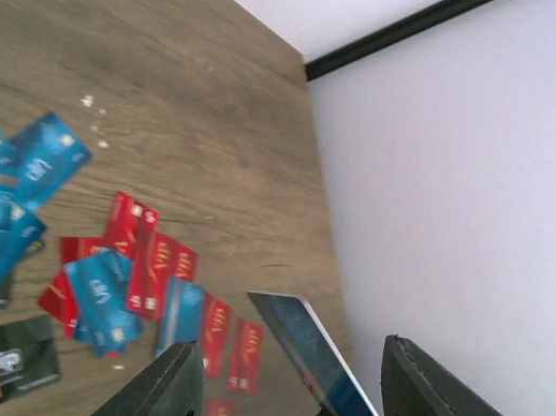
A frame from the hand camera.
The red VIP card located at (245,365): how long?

8.3cm or so.

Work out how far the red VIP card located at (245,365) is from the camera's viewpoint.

The camera is 51.6cm from the red VIP card located at (245,365).

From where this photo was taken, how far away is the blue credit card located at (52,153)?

I'd say 36.9cm.

